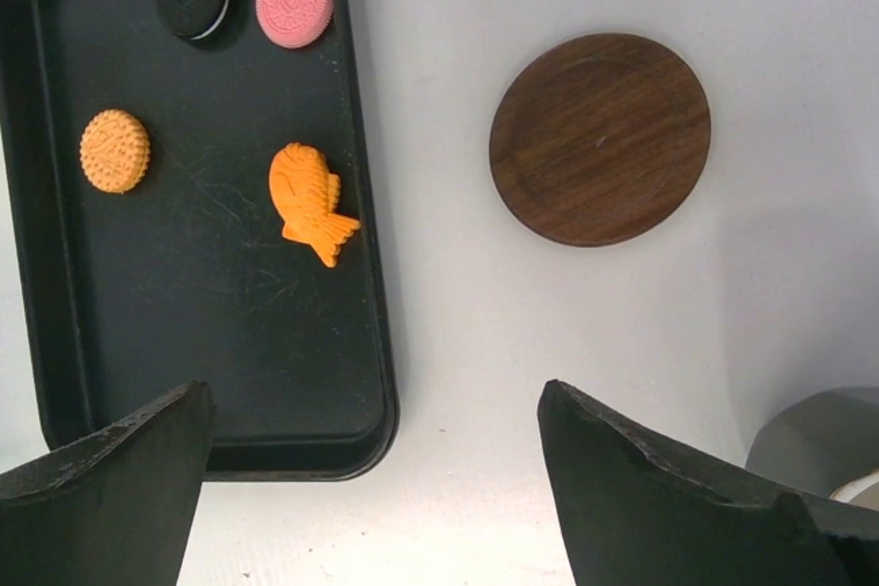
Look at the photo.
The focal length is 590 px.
Sorting the tan cookie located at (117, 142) and the pink round by pixel row counted from the top, smallest first, which ends up first in the list: the pink round or the tan cookie? Answer in JSON. -> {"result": "the pink round"}
If a reach ended at the pink round instead of the tan cookie, which way must the arm go to fix it, right or left? Answer in JSON. -> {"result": "left"}
Hooking the tan cookie and towing it leftward across the picture would take it which way, toward the centre or away from the centre? Answer in JSON. -> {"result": "away from the centre"}
Would the pink round be cut away before the middle if you cropped the photo bit by bit from its right side? Answer in JSON. -> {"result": "no"}
If this photo were flipped vertically, which side would the dark wooden coaster located at (599, 136) be on, right or left? Answer in JSON. -> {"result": "right"}
